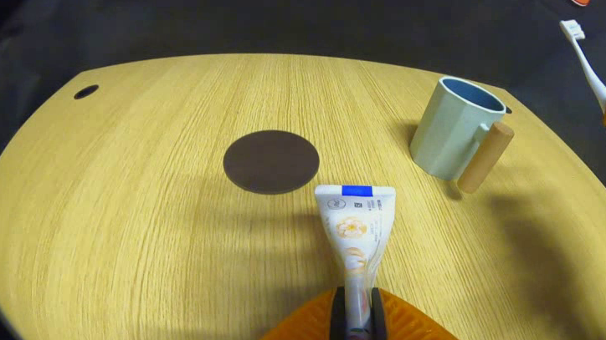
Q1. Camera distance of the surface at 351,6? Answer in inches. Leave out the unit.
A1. 17.2

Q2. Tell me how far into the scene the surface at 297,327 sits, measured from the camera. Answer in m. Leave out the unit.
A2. 0.091

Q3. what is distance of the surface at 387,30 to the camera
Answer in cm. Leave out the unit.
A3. 48.6

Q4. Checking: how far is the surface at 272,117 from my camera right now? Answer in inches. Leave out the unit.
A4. 15.1

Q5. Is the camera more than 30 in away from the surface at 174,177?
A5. no

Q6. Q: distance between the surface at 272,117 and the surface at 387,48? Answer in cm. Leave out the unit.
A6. 35.4

